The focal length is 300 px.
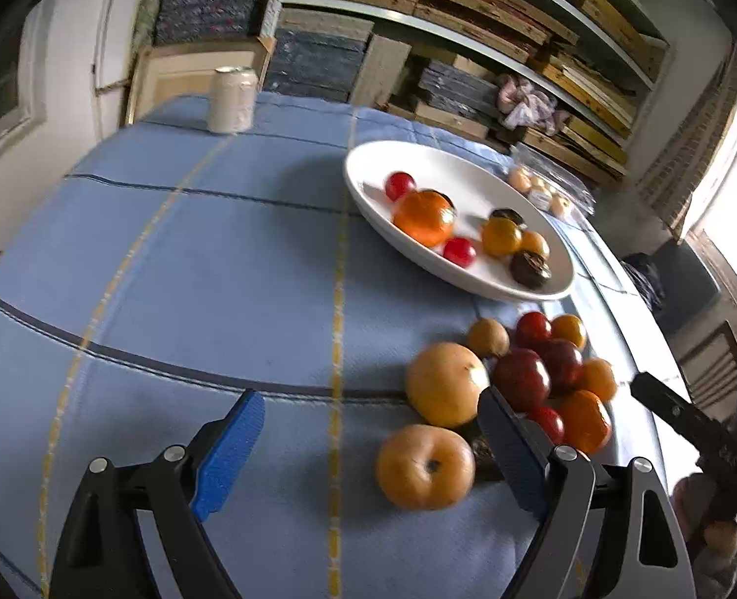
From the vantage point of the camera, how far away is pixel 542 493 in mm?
58

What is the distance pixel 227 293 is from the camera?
0.566 ft

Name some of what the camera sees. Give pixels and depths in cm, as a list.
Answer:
- desk [199,270]: 17.7 cm

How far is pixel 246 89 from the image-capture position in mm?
282

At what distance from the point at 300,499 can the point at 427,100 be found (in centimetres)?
139.9

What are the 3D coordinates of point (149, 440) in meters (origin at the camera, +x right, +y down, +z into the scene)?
(-0.106, 0.066, 0.105)

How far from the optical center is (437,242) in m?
0.217

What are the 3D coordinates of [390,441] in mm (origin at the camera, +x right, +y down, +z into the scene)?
(9, 63, 123)

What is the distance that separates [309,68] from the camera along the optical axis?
3.237 feet

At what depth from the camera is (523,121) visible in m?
1.024

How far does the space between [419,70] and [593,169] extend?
3.290ft

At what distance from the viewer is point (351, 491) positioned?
12.1cm

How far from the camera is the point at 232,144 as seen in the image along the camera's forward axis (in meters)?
0.302

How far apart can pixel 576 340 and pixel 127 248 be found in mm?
349

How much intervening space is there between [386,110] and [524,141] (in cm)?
62.9

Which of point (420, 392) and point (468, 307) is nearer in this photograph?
point (420, 392)

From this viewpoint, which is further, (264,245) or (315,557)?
(264,245)

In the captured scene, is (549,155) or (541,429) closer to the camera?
(541,429)
